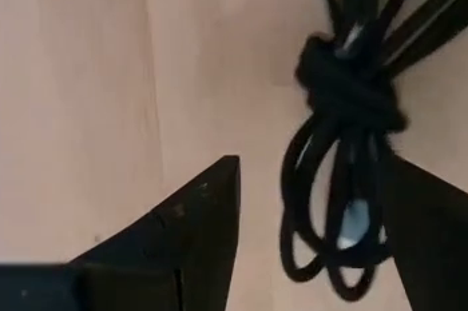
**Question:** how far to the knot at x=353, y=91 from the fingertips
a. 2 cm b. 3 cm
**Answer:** b. 3 cm

